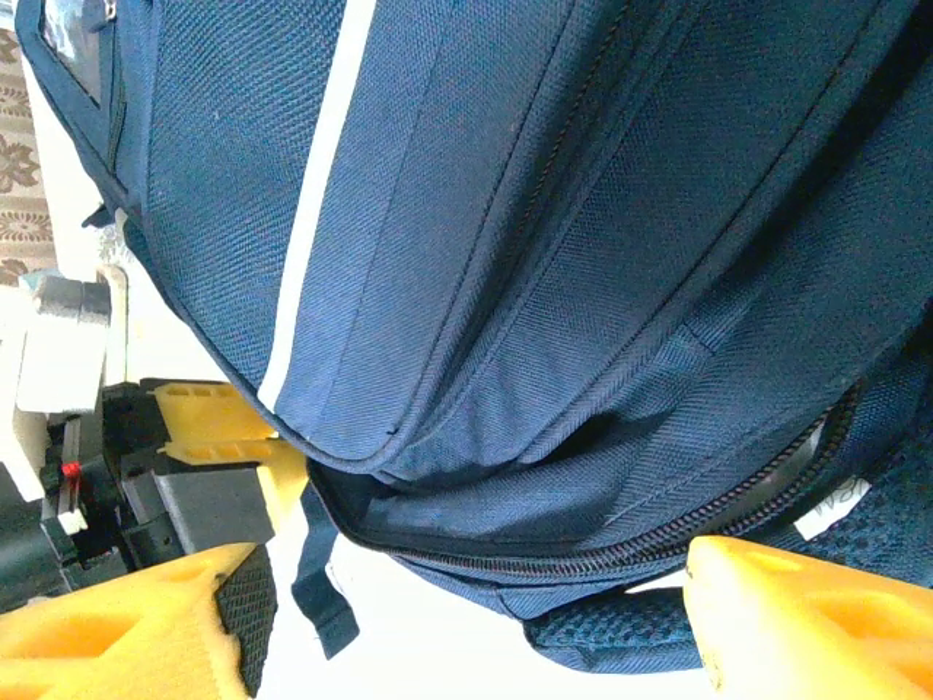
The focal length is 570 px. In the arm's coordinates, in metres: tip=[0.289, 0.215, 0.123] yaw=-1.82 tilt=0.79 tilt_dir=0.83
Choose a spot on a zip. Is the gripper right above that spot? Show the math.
Zip: pixel (668, 540)
Where the gripper would land: (617, 488)
Offset right in the picture ≈ 0.012 m
Offset up in the picture ≈ -0.008 m
Picture right, in the arm's axes = (cos(yaw), sin(yaw)) = (cos(-1.82), sin(-1.82)) = (-0.247, -0.969)
Picture up, in the arm's axes = (-sin(yaw), cos(yaw)) = (0.969, -0.247)
Move = offset right × picture right + offset up × picture up = 0.012 × (-0.247, -0.969) + (-0.008) × (0.969, -0.247) = (-0.011, -0.010) m
Goal = tip + move = (0.289, 0.215) + (-0.011, -0.010) = (0.278, 0.205) m
Distance to move = √((-0.011)² + (-0.010)²) = 0.015 m
Lined up (within 0.02 m)? 0.015 < 0.02, so yes
